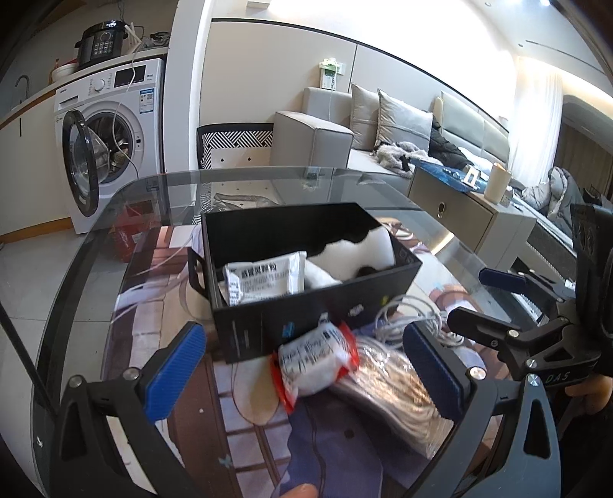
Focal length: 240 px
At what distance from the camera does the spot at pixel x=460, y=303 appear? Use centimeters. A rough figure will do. 26 cm
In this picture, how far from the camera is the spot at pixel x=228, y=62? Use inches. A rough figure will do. 42 in
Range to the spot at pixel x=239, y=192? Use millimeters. 463 mm
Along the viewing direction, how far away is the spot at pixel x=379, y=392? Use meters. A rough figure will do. 0.13 m
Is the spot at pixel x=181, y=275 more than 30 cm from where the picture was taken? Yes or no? No
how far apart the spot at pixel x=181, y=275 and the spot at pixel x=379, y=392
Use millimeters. 227 mm
